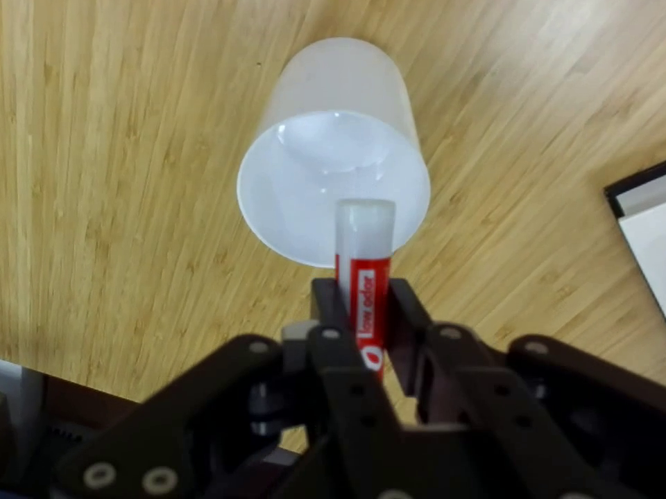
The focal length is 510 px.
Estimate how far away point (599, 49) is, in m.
0.229
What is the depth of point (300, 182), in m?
0.239
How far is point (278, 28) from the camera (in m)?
0.241
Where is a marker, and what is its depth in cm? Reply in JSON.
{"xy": [365, 215], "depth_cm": 15.3}
